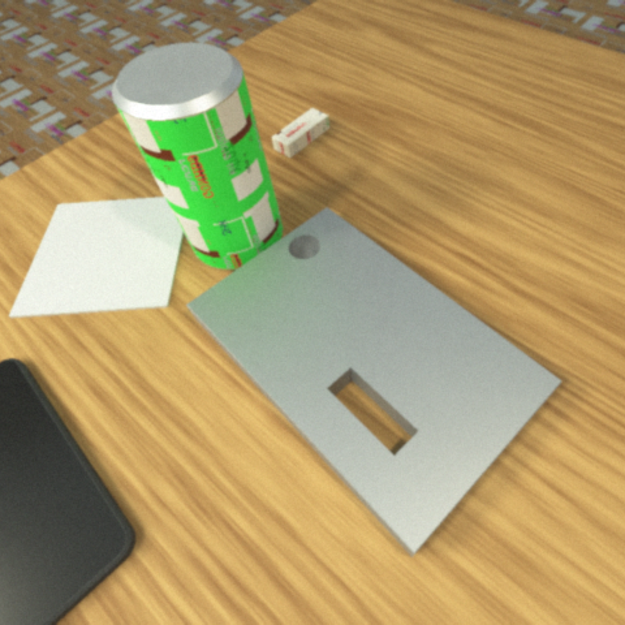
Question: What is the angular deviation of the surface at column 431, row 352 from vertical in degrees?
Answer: 90

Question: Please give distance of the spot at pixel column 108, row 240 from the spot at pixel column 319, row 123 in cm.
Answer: 19.2

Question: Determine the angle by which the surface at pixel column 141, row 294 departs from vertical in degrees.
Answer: 90

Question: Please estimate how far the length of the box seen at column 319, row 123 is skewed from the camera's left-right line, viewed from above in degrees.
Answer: 48

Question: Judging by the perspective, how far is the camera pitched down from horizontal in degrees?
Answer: 56

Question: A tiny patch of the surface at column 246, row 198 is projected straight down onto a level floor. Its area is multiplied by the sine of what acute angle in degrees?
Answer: 0

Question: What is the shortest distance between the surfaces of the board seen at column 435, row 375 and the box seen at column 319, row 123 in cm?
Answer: 8.4

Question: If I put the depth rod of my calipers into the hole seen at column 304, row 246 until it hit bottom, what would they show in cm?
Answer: 1.5

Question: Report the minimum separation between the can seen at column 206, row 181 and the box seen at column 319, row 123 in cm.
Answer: 6.0

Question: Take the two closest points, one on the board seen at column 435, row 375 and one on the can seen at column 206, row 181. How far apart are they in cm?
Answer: 0.5

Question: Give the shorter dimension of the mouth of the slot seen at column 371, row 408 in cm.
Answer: 1.8

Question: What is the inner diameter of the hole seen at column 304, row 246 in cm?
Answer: 2.1

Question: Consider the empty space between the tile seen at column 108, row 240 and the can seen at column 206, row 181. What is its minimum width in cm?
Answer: 0.9

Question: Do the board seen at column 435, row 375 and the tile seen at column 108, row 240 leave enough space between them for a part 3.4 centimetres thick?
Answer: Nope

